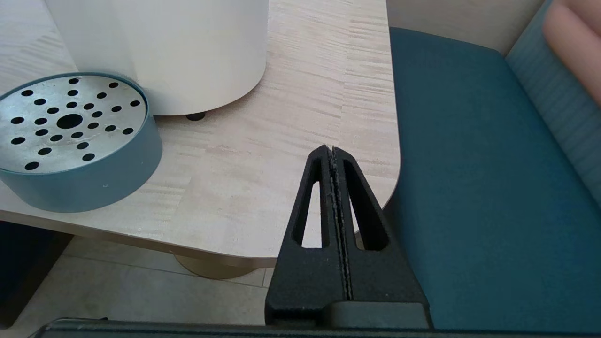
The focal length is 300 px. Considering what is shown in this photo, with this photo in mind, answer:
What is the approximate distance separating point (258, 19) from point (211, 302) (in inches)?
33.83

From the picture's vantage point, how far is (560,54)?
89.0 cm

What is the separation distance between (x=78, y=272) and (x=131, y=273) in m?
0.16

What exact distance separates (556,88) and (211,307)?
4.067 feet

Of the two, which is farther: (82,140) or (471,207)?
(471,207)

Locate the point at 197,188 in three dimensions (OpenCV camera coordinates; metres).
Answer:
(-0.093, 0.016, 0.273)

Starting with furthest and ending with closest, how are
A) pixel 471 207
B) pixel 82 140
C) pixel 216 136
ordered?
pixel 471 207 > pixel 216 136 > pixel 82 140

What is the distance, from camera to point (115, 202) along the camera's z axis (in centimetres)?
25.5

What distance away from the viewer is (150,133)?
0.860 feet

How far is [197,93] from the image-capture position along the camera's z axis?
0.30 m

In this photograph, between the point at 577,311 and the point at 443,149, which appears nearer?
the point at 577,311

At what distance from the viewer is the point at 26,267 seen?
0.85 m

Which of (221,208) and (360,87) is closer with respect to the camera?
(221,208)

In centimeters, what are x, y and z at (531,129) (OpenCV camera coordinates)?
(65.9, -11.7, 85.5)

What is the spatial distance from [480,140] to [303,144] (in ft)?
2.25

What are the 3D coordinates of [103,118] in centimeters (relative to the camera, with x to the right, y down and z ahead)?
(-16.4, -4.3, 24.9)

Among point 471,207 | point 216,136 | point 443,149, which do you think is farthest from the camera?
point 443,149

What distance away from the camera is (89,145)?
23.0 cm

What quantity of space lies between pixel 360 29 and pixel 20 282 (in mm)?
1089

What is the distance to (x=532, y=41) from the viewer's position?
106.0 centimetres

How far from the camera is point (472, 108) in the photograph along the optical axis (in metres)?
0.90

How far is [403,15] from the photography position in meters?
1.21

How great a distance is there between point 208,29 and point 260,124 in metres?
0.11
